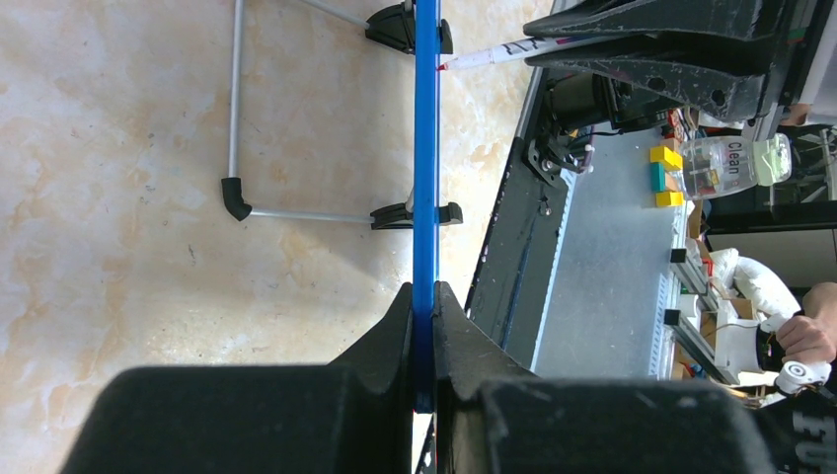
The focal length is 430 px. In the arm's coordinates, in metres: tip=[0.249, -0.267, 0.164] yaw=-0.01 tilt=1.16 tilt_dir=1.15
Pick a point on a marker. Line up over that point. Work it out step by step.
Marker: at (533, 46)
Going straight down, the gripper lands at: (258, 292)
Offset right in the picture ≈ 0.098 m
Offset up in the picture ≈ 0.140 m
Picture right, in the arm's axes = (cos(yaw), sin(yaw)) = (cos(-0.01), sin(-0.01)) = (1.000, -0.010)
Picture up, in the arm's axes = (-sin(yaw), cos(yaw)) = (0.010, 1.000)
Move = offset right * picture right + offset up * picture up = 0.098 * (1.000, -0.010) + 0.140 * (0.010, 1.000) = (0.099, 0.139) m
New position = tip + move = (0.249, -0.267) + (0.099, 0.139) = (0.348, -0.128) m
Length of the move = sqrt(0.099^2 + 0.139^2) = 0.171 m
Lined up already (within 0.02 m)? 0.171 >= 0.02, so no
